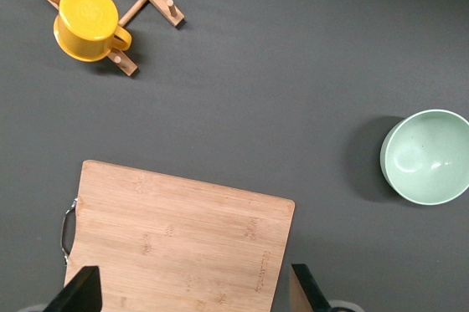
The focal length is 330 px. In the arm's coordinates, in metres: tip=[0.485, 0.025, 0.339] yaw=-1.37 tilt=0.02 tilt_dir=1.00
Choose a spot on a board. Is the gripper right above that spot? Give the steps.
Board: pixel (177, 248)
Going straight down, the gripper lands at: (213, 187)
Offset right in the image ≈ -0.058 m
Offset up in the image ≈ -0.097 m
Image right, in the arm's axes = (cos(yaw), sin(yaw)) = (cos(-1.37), sin(-1.37)) = (0.199, -0.980)
Image up, in the arm's axes = (-sin(yaw), cos(yaw)) = (0.980, 0.199)
Move = offset right × image right + offset up × image up = -0.058 × (0.199, -0.980) + (-0.097) × (0.980, 0.199) = (-0.107, 0.038) m
Target = tip + move = (0.485, 0.025) + (-0.107, 0.038) = (0.378, 0.063) m
Distance to move = √((-0.107)² + 0.038²) = 0.114 m
Lined up (within 0.02 m)? 0.114 ≥ 0.02, so no
